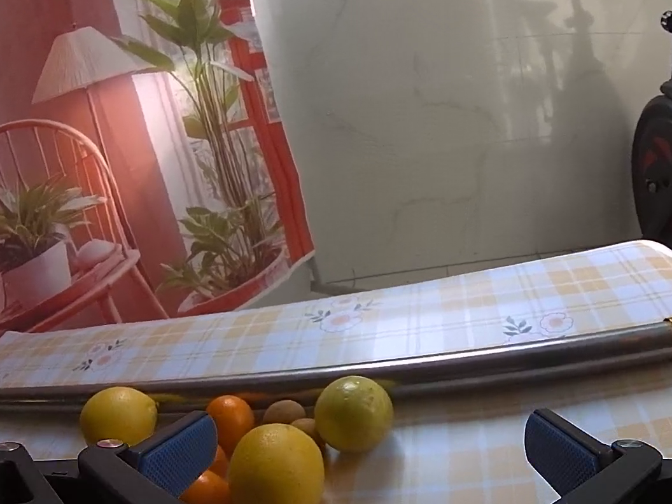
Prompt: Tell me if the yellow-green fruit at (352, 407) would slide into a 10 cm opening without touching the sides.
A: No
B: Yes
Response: B: Yes

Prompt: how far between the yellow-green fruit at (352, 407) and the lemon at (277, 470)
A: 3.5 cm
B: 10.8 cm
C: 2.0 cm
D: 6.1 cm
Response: D: 6.1 cm

